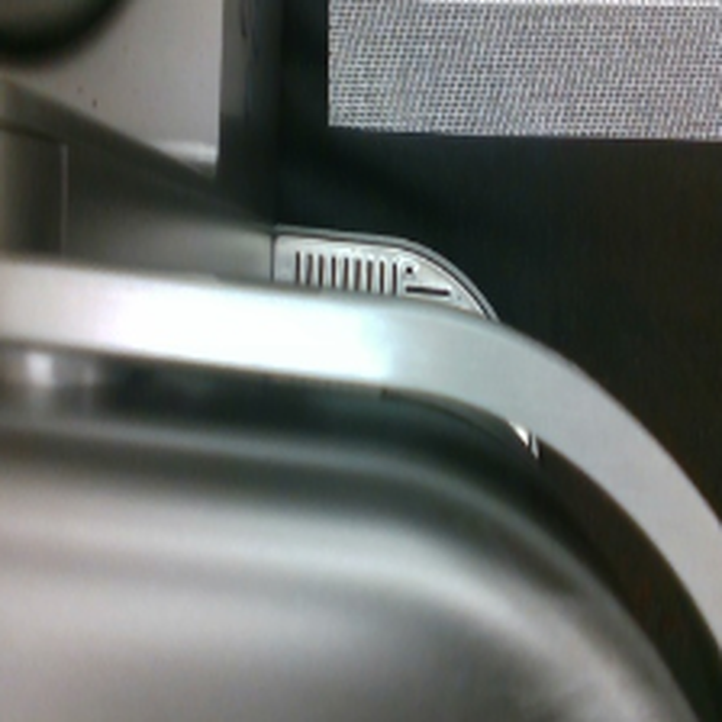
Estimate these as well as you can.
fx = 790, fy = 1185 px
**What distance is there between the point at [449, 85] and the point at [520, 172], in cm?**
Approx. 4.4 centimetres.

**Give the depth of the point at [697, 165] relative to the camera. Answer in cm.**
Approx. 38.1 centimetres.

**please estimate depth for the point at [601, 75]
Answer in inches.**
Approx. 15.0 inches.

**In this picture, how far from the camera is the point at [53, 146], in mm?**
Approx. 143 millimetres.

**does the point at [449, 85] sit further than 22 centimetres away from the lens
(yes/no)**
Yes.

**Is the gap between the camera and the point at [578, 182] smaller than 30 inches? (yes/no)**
Yes.

